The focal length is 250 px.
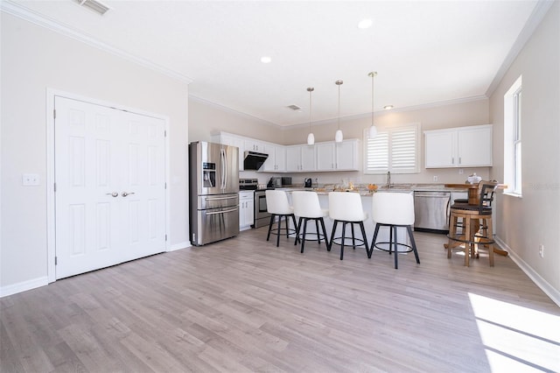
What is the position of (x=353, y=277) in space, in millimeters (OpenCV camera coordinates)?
(830, 1028, 2826)

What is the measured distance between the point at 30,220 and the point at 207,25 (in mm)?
2777

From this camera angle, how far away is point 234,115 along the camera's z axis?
6.07m

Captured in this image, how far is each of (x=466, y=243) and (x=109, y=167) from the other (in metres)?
4.61

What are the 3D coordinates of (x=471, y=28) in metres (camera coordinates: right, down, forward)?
(2.14, -1.77, 2.79)

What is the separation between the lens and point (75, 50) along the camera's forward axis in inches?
113

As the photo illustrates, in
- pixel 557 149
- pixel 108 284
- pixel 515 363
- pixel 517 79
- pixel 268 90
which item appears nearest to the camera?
pixel 515 363

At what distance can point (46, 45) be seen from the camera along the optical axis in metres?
2.67

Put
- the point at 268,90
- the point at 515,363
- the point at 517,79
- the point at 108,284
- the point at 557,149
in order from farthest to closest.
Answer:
the point at 268,90
the point at 517,79
the point at 108,284
the point at 557,149
the point at 515,363

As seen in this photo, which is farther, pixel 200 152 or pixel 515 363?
pixel 200 152

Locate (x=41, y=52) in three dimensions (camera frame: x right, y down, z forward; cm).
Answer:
(-252, -141, 263)

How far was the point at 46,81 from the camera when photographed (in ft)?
8.76

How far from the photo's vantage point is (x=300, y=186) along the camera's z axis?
7.56 metres

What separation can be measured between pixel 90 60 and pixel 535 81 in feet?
16.6

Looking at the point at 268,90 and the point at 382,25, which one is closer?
the point at 382,25

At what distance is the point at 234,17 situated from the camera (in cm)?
262

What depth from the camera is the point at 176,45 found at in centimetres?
316

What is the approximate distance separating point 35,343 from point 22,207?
1.49m

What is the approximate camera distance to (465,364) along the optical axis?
1472 mm

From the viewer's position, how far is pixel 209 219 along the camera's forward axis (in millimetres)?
4285

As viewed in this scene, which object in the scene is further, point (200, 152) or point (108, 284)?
point (200, 152)

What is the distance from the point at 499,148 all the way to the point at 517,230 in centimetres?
171

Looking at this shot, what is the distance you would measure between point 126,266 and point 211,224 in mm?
1400
